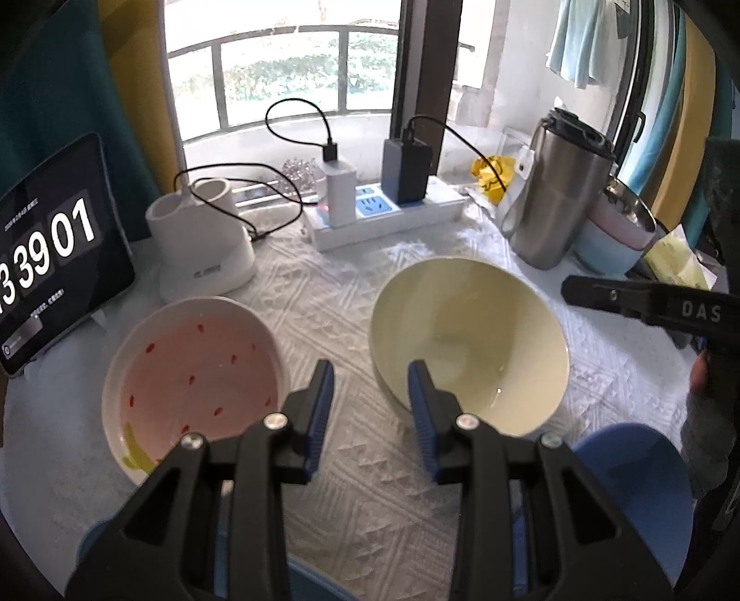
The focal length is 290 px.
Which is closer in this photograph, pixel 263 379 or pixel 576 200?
pixel 263 379

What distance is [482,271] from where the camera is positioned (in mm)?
179

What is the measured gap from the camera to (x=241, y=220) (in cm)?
23.9

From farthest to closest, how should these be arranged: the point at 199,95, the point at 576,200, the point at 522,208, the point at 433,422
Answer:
1. the point at 199,95
2. the point at 522,208
3. the point at 576,200
4. the point at 433,422

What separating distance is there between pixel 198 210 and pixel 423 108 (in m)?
0.35

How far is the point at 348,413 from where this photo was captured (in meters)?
0.17

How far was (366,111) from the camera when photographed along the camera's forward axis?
63.54 inches

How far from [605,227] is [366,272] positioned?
27.1cm

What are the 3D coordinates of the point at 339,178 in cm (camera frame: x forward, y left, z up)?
(22.8, 2.4, 10.4)

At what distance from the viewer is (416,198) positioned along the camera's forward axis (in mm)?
295

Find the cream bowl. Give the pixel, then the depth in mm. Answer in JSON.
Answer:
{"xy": [467, 351], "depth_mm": 197}

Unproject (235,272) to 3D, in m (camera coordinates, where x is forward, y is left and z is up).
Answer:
(0.240, 0.121, 0.023)

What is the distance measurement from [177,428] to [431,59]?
51.2cm

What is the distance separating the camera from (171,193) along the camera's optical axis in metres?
0.22

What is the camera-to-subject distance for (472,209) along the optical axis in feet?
1.14

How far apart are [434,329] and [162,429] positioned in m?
0.20

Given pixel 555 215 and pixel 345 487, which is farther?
pixel 555 215

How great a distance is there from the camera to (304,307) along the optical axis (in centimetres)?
23.0
